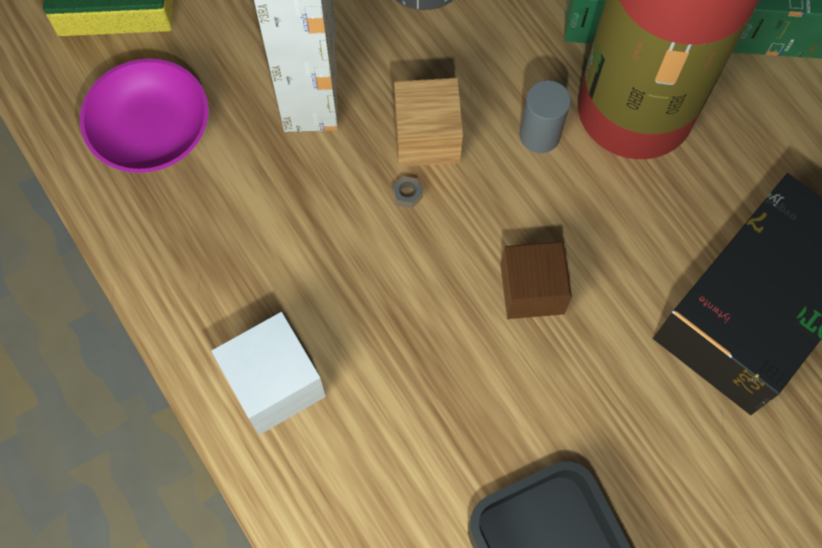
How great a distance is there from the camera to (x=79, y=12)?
0.800 metres

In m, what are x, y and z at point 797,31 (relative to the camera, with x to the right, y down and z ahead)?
(0.281, -0.177, 0.792)

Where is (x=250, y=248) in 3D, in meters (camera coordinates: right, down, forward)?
(-0.114, -0.018, 0.770)

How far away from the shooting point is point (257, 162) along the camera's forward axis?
31.24 inches

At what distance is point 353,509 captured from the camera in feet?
2.324

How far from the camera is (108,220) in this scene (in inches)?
30.61

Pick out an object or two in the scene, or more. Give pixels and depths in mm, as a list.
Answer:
- cylinder [544, 116]: 748 mm
- block [428, 122]: 755 mm

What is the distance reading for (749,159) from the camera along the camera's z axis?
2.609ft

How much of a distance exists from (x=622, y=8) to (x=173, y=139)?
33.7 centimetres

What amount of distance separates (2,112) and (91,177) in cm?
8.8

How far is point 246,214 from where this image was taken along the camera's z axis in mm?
779

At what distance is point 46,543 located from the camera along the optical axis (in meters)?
1.340

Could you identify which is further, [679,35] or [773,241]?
[773,241]

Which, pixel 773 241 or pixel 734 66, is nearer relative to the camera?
pixel 773 241

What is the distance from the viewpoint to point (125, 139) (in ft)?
2.608

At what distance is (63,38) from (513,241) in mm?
376

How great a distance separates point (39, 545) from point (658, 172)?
3.061 ft

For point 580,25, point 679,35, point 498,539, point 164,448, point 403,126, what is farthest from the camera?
point 164,448
